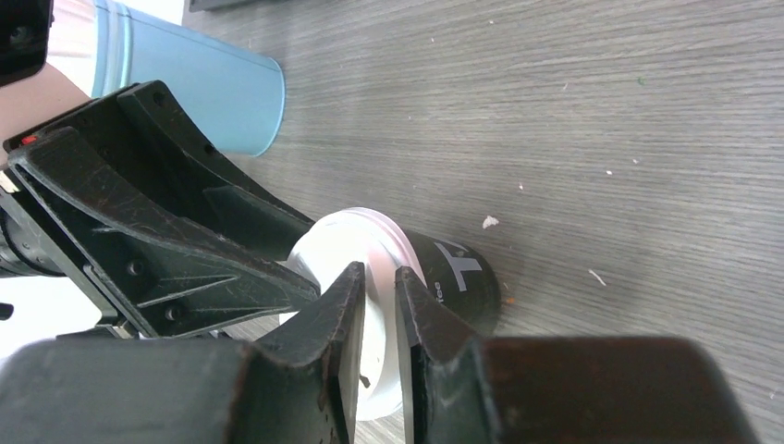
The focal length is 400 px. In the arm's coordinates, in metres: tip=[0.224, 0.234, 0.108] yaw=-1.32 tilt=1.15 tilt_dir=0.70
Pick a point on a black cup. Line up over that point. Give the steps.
Black cup: at (461, 281)
Where the gripper would land: (381, 275)
Offset right in the image ≈ -0.005 m, ignoring height (the point only appears right of the landing spot because of the viewpoint)
Offset up in the image ≈ -0.005 m
Image right, in the arm's axes = (cos(yaw), sin(yaw)) = (cos(-1.32), sin(-1.32)) = (0.248, -0.969)
Image up, in the arm's axes = (-sin(yaw), cos(yaw)) = (0.969, 0.248)
Move = offset right * image right + offset up * image up = -0.005 * (0.248, -0.969) + (-0.005) * (0.969, 0.248) = (-0.006, 0.004) m
Goal = tip + move = (0.224, 0.234) + (-0.006, 0.004) = (0.218, 0.238) m
Length of the move = sqrt((-0.006)^2 + 0.004^2) = 0.007 m
Lined up to begin with (within 0.02 m)? 0.007 < 0.02, so yes
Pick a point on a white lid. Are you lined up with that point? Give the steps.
White lid: at (355, 235)
Where the gripper would land: (381, 275)
Offset right in the image ≈ -0.014 m
Offset up in the image ≈ 0.015 m
Image right, in the arm's axes = (cos(yaw), sin(yaw)) = (cos(-1.32), sin(-1.32)) = (0.248, -0.969)
Image up, in the arm's axes = (-sin(yaw), cos(yaw)) = (0.969, 0.248)
Move = offset right * image right + offset up * image up = -0.014 * (0.248, -0.969) + 0.015 * (0.969, 0.248) = (0.011, 0.017) m
Goal = tip + move = (0.224, 0.234) + (0.011, 0.017) = (0.235, 0.251) m
Length of the move = sqrt(0.011^2 + 0.017^2) = 0.02025 m
Lined up (within 0.02 m)? 0.02025 >= 0.02, so no
